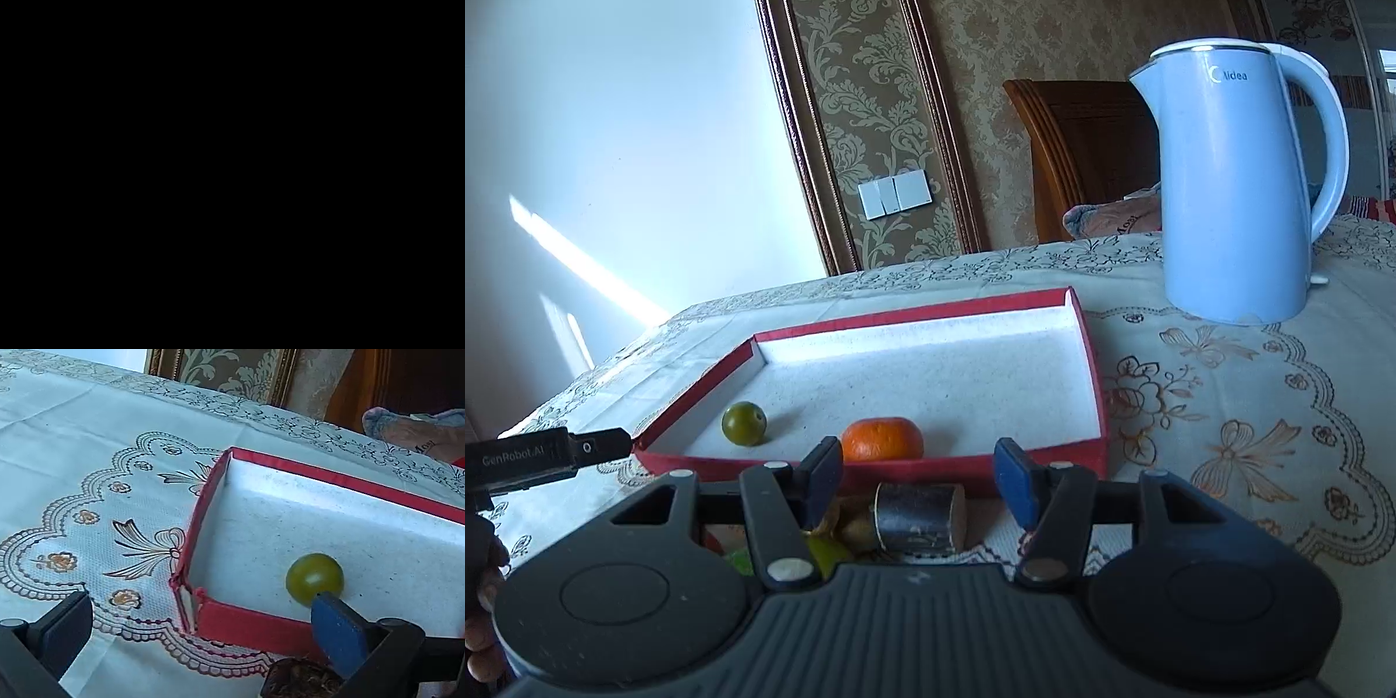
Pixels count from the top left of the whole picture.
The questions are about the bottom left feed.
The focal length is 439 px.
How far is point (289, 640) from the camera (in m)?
0.206
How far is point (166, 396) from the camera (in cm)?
59.7
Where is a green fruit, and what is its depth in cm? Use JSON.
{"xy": [314, 577], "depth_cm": 24.4}
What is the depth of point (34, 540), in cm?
25.8
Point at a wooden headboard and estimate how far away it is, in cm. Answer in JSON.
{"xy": [424, 361], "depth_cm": 131.9}
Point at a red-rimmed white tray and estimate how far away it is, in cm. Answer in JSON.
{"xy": [243, 621], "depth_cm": 20.2}
